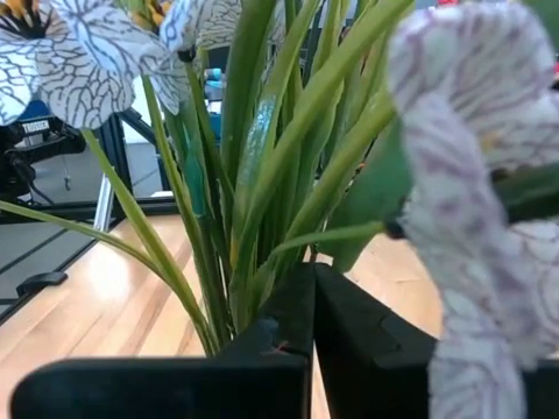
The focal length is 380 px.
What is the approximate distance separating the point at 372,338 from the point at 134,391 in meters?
0.04

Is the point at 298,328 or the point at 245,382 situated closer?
the point at 245,382

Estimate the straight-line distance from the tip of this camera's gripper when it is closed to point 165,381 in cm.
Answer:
7.8

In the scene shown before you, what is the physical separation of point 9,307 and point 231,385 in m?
0.55

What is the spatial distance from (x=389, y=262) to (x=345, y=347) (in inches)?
18.65

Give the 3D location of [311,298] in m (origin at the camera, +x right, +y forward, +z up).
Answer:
(0.007, 0.080, -0.019)

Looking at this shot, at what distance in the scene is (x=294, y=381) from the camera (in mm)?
34

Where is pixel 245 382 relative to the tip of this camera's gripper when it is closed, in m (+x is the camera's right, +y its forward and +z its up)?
(-0.013, -0.075, 0.003)

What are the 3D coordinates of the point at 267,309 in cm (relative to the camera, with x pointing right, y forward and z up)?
(-0.2, 7.4, -2.0)

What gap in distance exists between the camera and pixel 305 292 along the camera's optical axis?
0.08 m

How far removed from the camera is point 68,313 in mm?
443

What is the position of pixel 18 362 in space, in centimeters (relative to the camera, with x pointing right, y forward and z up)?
(-26.0, 36.6, -15.2)

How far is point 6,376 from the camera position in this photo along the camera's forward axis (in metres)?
0.35

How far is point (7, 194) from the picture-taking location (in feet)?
2.46

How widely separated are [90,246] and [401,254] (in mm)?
504

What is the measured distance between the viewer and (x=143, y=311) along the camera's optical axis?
439 mm

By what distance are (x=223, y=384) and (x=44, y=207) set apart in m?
0.92

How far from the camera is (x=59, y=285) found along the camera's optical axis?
1.665 ft

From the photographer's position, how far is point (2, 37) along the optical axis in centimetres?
12.4

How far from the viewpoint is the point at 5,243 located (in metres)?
2.90
